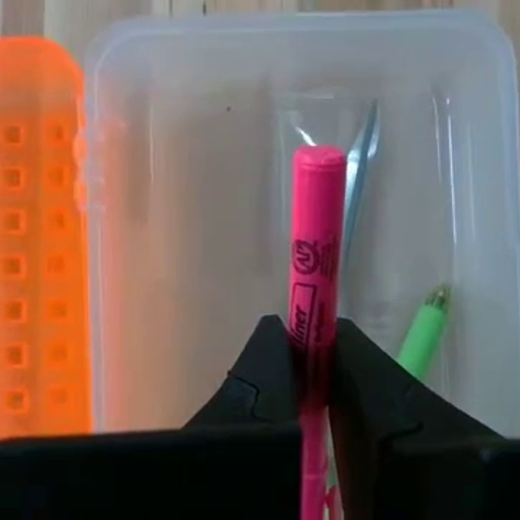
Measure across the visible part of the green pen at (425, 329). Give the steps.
True span: about 1.2 cm
Edge pixels: (410, 323), (442, 336)
Span in pixels = sqrt((442 - 410)^2 + (336 - 323)^2) = 35 px
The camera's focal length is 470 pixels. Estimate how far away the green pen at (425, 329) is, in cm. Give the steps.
Distance = focal length * true span / span in pixels = 470 * 1.2 / 35 = 16.1 cm
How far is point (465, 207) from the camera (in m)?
0.175
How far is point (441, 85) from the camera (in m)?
0.173
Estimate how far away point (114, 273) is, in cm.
17.6
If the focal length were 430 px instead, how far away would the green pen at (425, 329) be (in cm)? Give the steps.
Distance = focal length * true span / span in pixels = 430 * 1.2 / 35 = 14.7 cm
